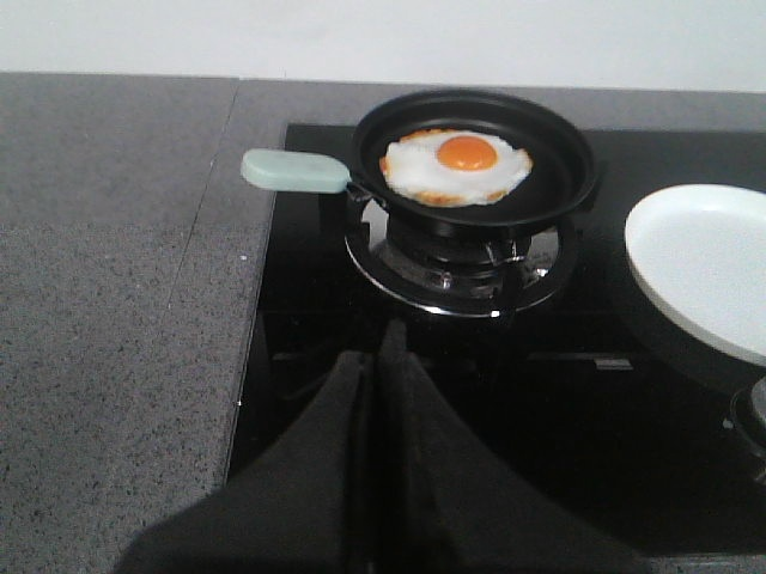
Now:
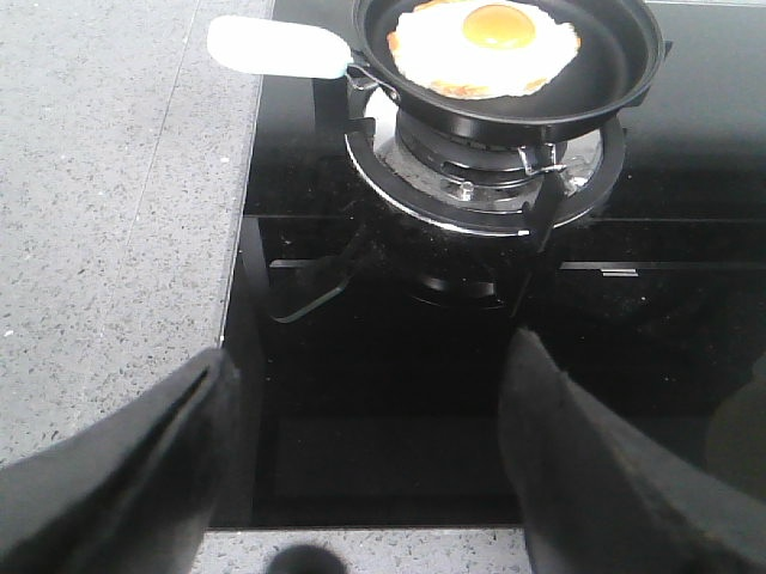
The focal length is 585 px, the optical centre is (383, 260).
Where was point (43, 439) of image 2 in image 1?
[85, 488]
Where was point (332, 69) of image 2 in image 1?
[334, 186]
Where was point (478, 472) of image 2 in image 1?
hidden
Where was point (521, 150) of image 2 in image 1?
[487, 246]
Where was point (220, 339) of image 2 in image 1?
[238, 404]
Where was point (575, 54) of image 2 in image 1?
[529, 172]
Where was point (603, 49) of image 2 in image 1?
[552, 168]
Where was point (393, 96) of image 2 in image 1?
[383, 205]
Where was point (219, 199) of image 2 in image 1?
[238, 289]
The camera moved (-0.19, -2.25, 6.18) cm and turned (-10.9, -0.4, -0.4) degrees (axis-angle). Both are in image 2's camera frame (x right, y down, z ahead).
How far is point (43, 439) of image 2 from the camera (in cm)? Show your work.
In image 1: (85, 488)
Lens distortion: small
With the camera's turn undone = (85, 488) rotated by (10.9, 0.4, 0.4) degrees = (104, 365)
Disparity in y = 365 - 439 = -74 px
Pixels from centre = 365 - 260 = 105 px
Depth = (focal length × move down - pixels from centre × move ahead) / disparity = (585 × (-2.25) - 105 × 6.18) / (-74) = (-1316.25 - 648.9) / (-74) = -1965.15 / (-74) = 26.6 cm
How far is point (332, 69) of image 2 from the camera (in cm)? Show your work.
In image 1: (334, 186)
Lens distortion: small
With the camera's turn undone = (334, 186) rotated by (10.9, 0.4, 0.4) degrees = (337, 68)
Disparity in x = 337 - 332 = 5 px, too small to triangulate
Depth ≈ 27.0 cm
